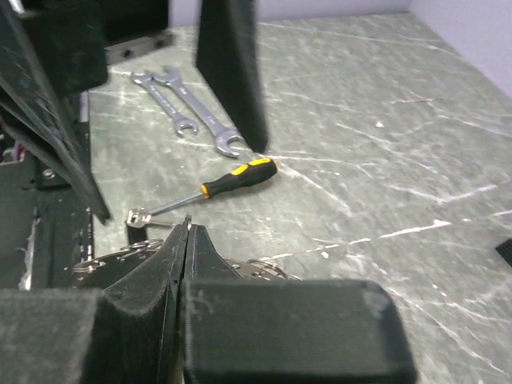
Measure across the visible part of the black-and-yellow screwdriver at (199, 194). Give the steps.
Physical span ≈ 16.9 cm
Edges: (149, 214), (275, 164)
Apparent span = √((275 - 149)² + (214 - 164)²) = 136 px
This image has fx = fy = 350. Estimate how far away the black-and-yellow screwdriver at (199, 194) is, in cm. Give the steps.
Depth = focal length · physical span / apparent span = 350 · 16.9 / 136 = 43.5 cm
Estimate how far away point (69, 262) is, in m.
0.374
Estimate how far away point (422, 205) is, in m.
0.446
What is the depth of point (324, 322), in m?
0.032
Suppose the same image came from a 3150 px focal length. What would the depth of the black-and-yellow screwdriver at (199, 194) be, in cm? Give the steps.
Depth = focal length · physical span / apparent span = 3150 · 16.9 / 136 = 391.4 cm
